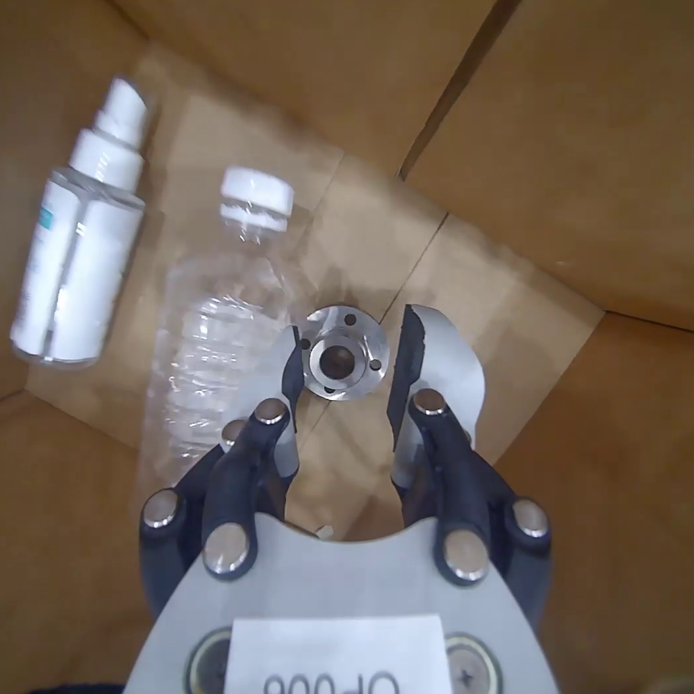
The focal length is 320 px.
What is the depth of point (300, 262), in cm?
17.3
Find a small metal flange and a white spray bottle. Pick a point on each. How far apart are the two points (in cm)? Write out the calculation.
Small metal flange: at (339, 361), depth ≈ 17.9 cm
White spray bottle: at (78, 261), depth ≈ 14.3 cm
Difference across the image ≈ 12.9 cm
Depth difference = 17.9 - 14.3 = 3.6 cm
Total distance = √(difference across the image² + depth difference²) = √(12.9² + 3.6²) = 13.4 cm
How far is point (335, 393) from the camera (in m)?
0.18
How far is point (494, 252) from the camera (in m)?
0.17
